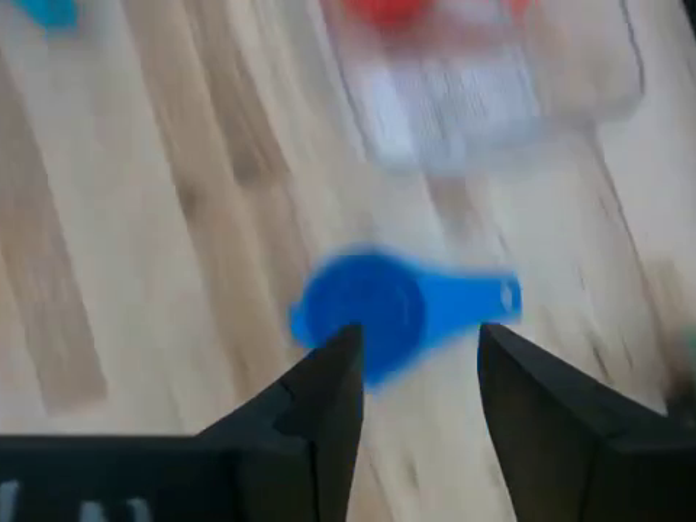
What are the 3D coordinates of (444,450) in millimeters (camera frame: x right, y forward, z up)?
(68, 326, -133)

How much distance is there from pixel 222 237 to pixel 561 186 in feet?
0.810

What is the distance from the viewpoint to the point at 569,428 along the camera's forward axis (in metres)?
0.063

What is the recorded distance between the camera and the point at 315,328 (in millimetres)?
300

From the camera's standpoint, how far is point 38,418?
13.68 inches

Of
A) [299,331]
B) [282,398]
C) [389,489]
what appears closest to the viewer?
[282,398]

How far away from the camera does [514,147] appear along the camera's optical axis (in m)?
0.335

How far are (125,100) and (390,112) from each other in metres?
0.196

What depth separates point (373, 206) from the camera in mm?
340

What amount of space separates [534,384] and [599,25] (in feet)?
1.192

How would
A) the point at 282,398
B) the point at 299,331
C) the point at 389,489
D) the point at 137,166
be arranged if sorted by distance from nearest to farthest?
the point at 282,398 < the point at 299,331 < the point at 389,489 < the point at 137,166

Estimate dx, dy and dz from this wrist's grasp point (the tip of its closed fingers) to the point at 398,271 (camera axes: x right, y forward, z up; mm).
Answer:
(14, 190, 12)

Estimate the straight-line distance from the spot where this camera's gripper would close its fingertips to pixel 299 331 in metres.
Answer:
0.191

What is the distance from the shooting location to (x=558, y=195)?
330mm

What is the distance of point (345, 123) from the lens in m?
0.345

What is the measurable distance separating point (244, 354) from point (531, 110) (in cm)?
27.1

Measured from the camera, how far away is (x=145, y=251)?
1.148 feet

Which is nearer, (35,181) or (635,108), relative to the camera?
(635,108)

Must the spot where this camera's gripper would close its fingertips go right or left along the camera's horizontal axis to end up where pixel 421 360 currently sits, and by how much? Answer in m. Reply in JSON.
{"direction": "right", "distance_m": 0.034}

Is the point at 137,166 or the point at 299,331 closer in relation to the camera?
the point at 299,331

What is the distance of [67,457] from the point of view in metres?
0.035

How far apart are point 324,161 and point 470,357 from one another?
175 millimetres

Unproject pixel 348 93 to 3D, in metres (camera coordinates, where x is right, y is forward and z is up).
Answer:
(0.001, 0.347, 0.122)

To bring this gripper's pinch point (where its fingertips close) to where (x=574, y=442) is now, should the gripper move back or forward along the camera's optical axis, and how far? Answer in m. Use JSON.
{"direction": "back", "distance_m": 0.046}

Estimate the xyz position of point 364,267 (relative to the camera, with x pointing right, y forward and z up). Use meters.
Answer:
(0.011, 0.303, -0.004)

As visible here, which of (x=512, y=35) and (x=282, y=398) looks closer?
(x=282, y=398)

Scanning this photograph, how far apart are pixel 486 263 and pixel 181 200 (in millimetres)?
224
